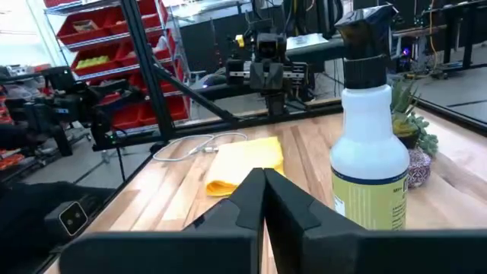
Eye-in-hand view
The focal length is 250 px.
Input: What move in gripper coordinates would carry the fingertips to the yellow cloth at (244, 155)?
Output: 0.2 in left, then 6.7 in down, then 15.5 in forward.
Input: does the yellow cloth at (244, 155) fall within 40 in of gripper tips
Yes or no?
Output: Yes.
